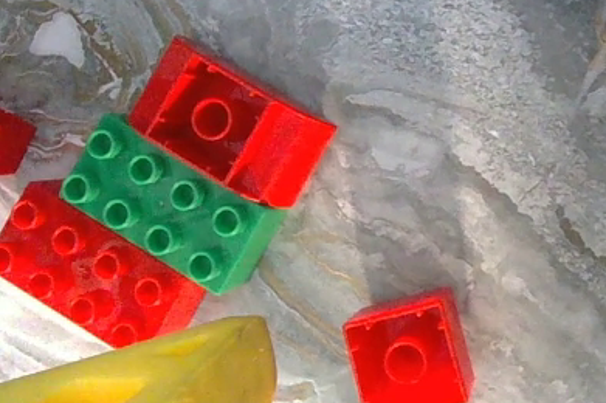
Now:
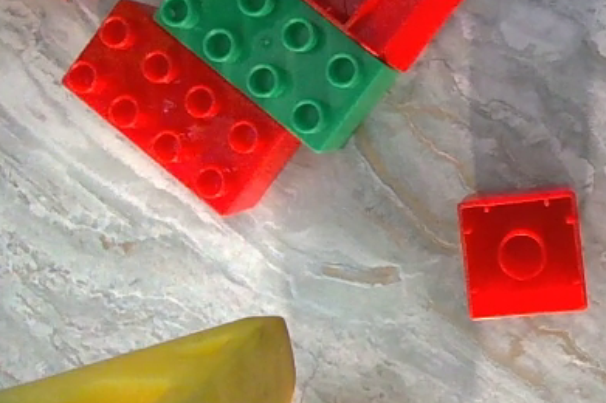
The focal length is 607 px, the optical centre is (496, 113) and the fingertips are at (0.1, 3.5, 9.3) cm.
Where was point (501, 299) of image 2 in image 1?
out of view
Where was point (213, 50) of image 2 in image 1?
[113, 219]
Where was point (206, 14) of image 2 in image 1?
[104, 188]
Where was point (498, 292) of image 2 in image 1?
[388, 399]
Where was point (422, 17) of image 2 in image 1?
[295, 161]
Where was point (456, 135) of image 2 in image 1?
[347, 255]
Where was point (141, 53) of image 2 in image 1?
[51, 230]
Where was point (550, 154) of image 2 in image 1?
[432, 259]
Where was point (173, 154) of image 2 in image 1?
[88, 316]
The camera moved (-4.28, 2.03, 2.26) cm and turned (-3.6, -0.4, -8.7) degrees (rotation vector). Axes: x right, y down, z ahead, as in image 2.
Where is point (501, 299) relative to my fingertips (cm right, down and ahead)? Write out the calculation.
In image 1: out of view, so can't triangulate
Depth ≈ 16.2 cm
Right of the camera = (x − centre x) × depth ÷ focal length = (501 − 496) × 16.2 ÷ 607 = 0.1 cm
Down from the camera = (y − centre y) × depth ÷ focal length = (299 − 113) × 16.2 ÷ 607 = 5.0 cm
Offset = (right, down, depth) − fingertips = (0.1, 5.0, 16.2) − (0.1, 3.5, 9.3) = (0.0, 1.5, 6.9) cm
Between the fingers? no
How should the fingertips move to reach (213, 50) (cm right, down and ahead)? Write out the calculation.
In image 1: (113, 219)
Lens distortion: small
With the camera's turn undone = (113, 219) rotated by (3.6, 0.4, 8.7) degrees = (113, 122)
Shift in x = 113 − 213 = -100 px
Pixels from centre = 113 − 496 = -383 px
Depth = (focal length × move right − pixels from centre × move ahead) ÷ shift = (607 × (-4.28) − (-383) × 2.26) ÷ (-100) = (-2597.96 − (-865.58)) ÷ (-100) = -1732.38 ÷ (-100) = 17.3 cm
Right of the camera = (x − centre x) × depth ÷ focal length = (213 − 496) × 17.3 ÷ 607 = -8.1 cm
Down from the camera = (y − centre y) × depth ÷ focal length = (50 − 113) × 17.3 ÷ 607 = -1.8 cm
Offset = (right, down, depth) − fingertips = (-8.1, -1.8, 17.3) − (0.1, 3.5, 9.3) = (-8.2, -5.3, 8.0) cm
Between the fingers? no
